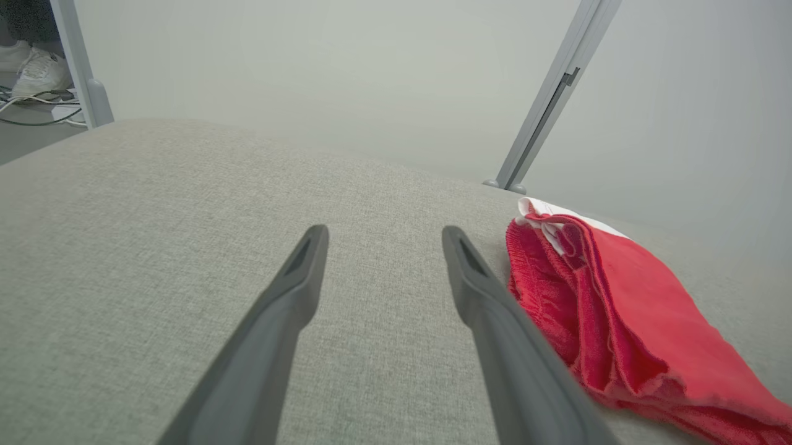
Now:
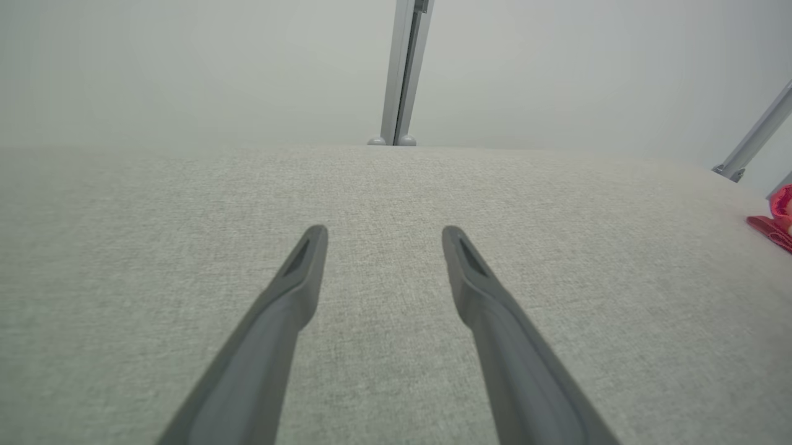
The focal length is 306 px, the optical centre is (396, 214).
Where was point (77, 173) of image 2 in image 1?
[324, 165]
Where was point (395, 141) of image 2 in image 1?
[507, 186]
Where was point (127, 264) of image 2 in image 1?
[381, 237]
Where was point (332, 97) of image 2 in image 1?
[466, 139]
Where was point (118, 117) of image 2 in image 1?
[301, 118]
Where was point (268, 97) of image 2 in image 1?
[415, 129]
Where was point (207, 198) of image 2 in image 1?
[414, 206]
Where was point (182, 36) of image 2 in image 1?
[370, 70]
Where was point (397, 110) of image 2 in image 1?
[517, 161]
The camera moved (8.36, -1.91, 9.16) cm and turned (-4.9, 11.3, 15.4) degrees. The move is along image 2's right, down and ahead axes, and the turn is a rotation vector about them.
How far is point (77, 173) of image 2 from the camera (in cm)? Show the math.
In image 1: (324, 165)
Lens distortion: too large to triangulate
Estimated depth: about 22.1 cm
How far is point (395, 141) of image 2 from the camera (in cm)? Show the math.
In image 1: (507, 186)
Lens distortion: small
Without the rotation = (507, 186) rotated by (4.9, -11.3, -15.4) degrees = (430, 142)
Disparity in x = 430 - 395 = 35 px
Pixels from centre = 430 - 396 = 34 px
Depth = (focal length * move right - pixels from centre * move ahead) / disparity = (306 * 8.36 - 34 * 9.16) / 35 = (2558.16 - 311.44) / 35 = 2246.72 / 35 = 64.2 cm
